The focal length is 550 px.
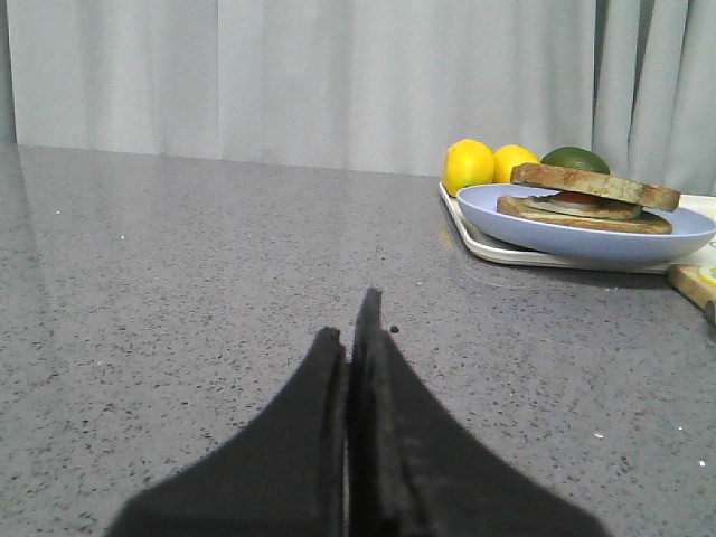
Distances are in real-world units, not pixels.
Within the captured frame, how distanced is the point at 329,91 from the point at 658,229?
0.450 m

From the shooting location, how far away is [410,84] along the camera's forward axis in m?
0.745

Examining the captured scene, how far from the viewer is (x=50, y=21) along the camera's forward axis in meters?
0.725

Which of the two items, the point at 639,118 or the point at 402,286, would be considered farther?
the point at 639,118

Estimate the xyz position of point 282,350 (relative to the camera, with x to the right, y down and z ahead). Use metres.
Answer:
(-0.043, 0.061, 0.311)

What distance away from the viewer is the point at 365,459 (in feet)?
0.292

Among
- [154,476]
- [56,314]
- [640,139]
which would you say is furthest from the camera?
[640,139]

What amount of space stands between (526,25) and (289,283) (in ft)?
1.716

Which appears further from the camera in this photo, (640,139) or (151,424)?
(640,139)

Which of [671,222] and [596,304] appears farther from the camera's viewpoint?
[671,222]

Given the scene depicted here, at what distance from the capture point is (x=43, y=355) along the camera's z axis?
0.957 ft

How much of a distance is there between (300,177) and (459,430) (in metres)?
0.661

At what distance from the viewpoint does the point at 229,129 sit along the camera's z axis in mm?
768

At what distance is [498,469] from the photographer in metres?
0.069

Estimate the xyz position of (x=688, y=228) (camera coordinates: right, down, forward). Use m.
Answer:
(0.301, -0.014, 0.505)

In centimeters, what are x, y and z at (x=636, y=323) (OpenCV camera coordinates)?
(18.8, 5.4, 37.5)

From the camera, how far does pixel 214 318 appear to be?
0.343 metres

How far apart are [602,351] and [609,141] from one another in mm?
517

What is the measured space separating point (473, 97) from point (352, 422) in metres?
0.705

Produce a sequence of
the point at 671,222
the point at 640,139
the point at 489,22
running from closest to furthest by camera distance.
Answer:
1. the point at 671,222
2. the point at 489,22
3. the point at 640,139

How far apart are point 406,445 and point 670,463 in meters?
0.229

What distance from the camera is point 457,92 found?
0.750 m

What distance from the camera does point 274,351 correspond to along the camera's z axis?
12.18 inches
